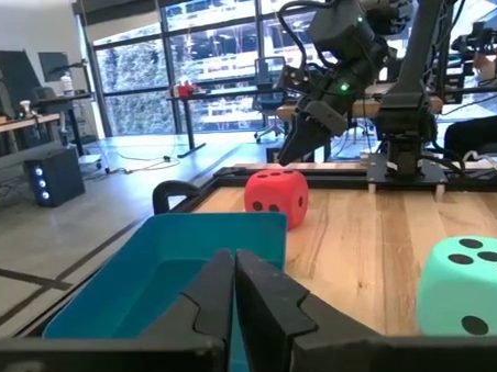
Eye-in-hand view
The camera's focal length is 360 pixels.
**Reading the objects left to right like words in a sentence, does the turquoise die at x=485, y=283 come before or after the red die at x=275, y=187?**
after

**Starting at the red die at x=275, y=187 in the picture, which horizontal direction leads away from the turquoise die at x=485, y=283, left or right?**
left

